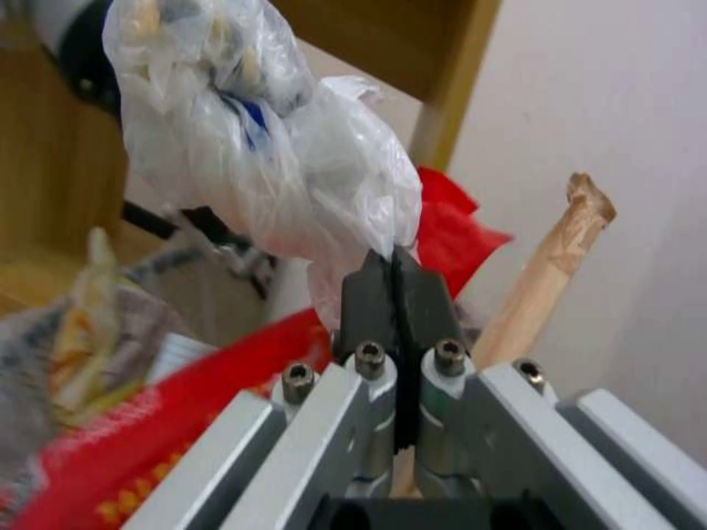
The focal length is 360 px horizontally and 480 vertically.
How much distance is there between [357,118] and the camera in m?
0.149

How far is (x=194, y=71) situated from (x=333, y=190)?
0.062 m

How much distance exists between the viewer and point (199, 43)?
132mm

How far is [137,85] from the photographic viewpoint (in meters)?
0.135

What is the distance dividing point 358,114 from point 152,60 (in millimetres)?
79

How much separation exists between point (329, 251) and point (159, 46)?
8.6 centimetres

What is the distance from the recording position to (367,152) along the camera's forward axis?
148 millimetres

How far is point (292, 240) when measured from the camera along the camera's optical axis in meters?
0.150

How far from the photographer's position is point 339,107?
14.9cm

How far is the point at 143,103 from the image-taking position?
0.137 metres

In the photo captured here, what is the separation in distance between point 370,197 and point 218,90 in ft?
0.222

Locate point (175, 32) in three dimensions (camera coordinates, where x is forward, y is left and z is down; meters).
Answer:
(0.133, 0.065, -0.064)

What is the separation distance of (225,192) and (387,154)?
6.7 centimetres

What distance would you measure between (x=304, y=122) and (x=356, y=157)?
25 mm

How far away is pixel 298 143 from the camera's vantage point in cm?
15.0

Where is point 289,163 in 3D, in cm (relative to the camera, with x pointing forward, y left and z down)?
(14.7, 2.5, -3.0)

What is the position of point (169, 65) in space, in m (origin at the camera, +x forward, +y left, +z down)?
(0.133, 0.068, -0.054)

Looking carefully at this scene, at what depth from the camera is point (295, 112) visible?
152 millimetres
